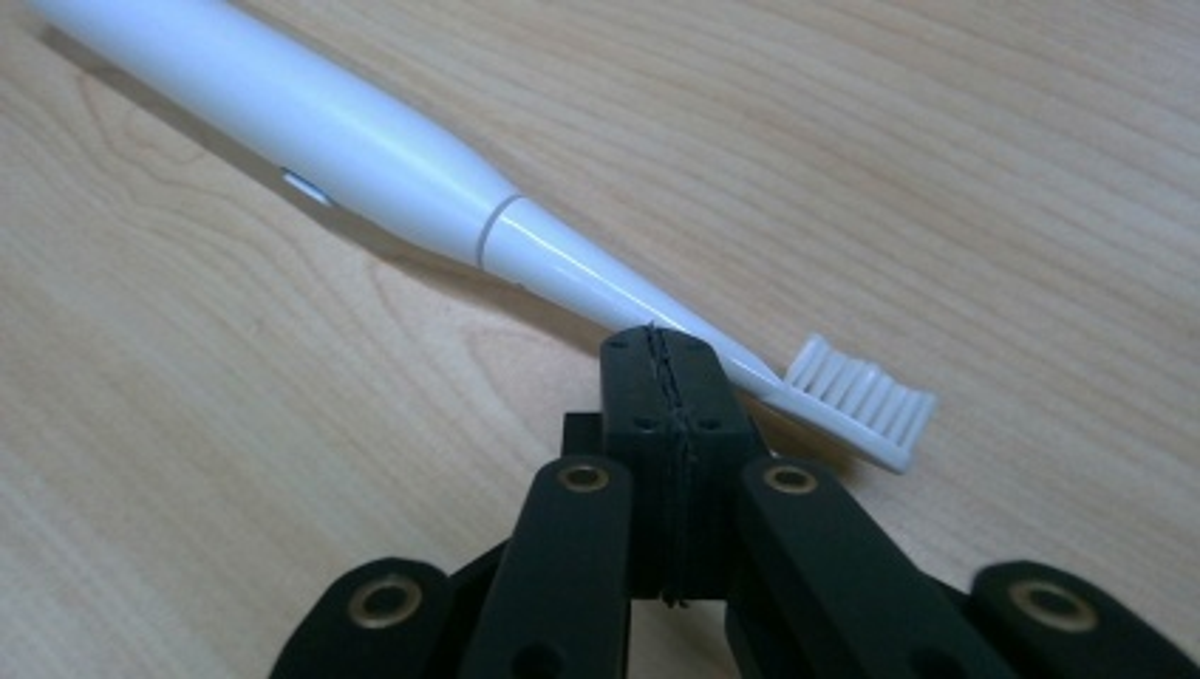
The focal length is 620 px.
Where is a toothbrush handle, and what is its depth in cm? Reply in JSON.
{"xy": [369, 157], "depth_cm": 11.8}
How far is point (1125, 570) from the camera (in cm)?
10.3
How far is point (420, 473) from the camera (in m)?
0.12
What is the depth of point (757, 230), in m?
0.13
